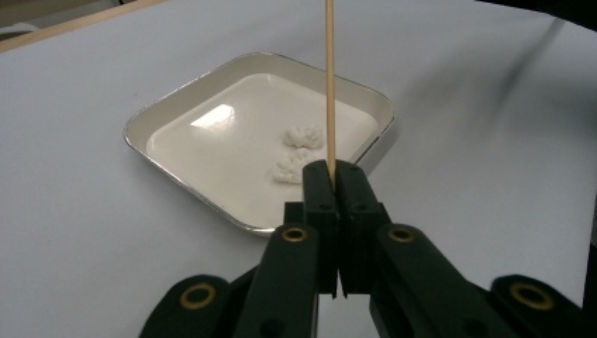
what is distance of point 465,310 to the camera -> Approx. 49 millimeters
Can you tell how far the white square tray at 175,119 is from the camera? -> Approx. 237 millimeters
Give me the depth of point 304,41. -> Approx. 337 millimeters
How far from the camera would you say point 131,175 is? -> Approx. 201 millimeters
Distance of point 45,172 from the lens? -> Approx. 202 millimeters
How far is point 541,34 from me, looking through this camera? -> Approx. 347 millimeters
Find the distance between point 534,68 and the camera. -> Approx. 296 millimeters
